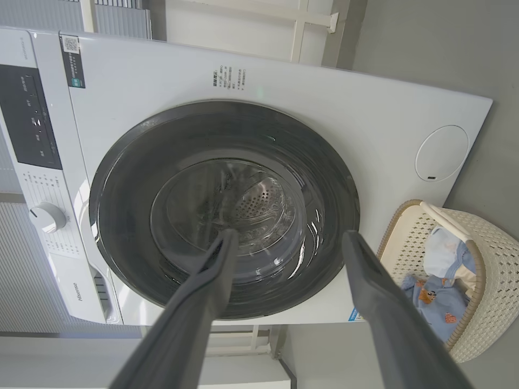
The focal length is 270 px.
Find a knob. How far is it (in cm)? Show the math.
Position in the image: (48, 218)
Opposite edges: (39, 203), (56, 231)
Apparent span = √((56 − 39)² + (231 − 203)²) = 33 px
Actual span ≈ 5.5 cm
Depth = focal length × actual span / apparent span = 270 × 5.5 / 33 = 45.0 cm
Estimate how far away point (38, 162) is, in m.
0.435
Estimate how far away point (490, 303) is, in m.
0.359
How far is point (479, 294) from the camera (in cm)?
34.8
